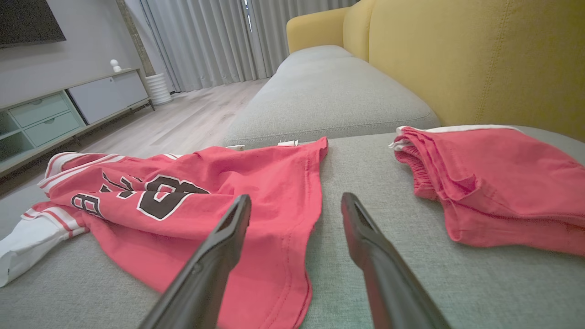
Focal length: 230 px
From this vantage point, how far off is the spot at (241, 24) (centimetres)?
305.0 centimetres.
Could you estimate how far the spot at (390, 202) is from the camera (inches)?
8.6 inches.
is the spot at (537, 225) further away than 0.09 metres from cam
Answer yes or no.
Yes.
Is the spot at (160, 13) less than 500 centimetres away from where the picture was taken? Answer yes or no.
Yes.
